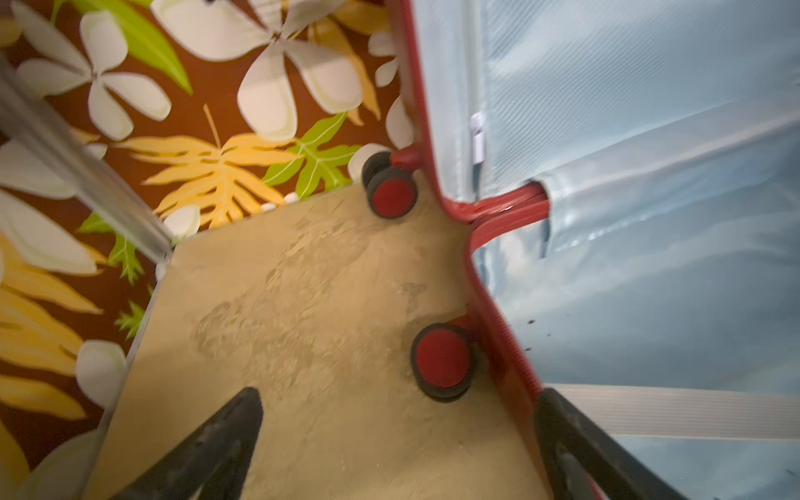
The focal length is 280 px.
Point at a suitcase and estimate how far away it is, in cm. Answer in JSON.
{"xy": [606, 122], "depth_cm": 23.6}
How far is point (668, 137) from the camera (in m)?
0.245
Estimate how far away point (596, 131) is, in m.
0.238
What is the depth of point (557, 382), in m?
0.252
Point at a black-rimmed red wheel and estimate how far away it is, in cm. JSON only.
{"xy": [443, 361], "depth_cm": 23.5}
